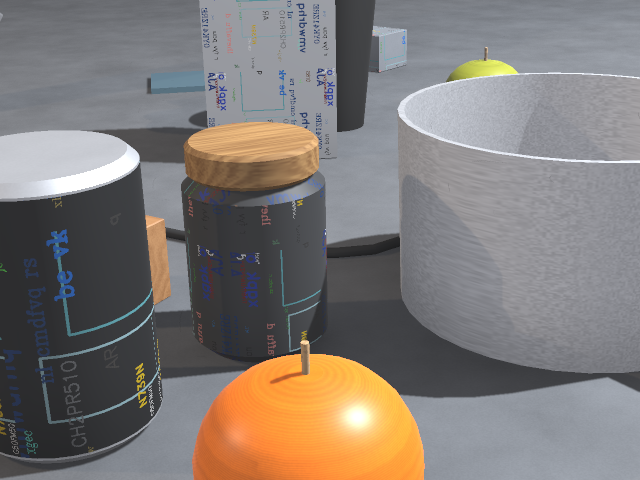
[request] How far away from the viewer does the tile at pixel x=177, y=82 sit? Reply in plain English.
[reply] I'd estimate 93.5 cm.
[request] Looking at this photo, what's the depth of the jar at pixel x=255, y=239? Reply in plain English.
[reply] That's 38.5 cm.
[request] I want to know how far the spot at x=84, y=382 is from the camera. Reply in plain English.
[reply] About 33.3 cm from the camera.
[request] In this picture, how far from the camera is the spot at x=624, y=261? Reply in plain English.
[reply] Approximately 37.7 cm.
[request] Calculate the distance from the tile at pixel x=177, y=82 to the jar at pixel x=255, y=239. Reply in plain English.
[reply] My estimate is 58.4 cm.
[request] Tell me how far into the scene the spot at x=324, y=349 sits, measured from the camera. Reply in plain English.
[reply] Approximately 42.3 cm.
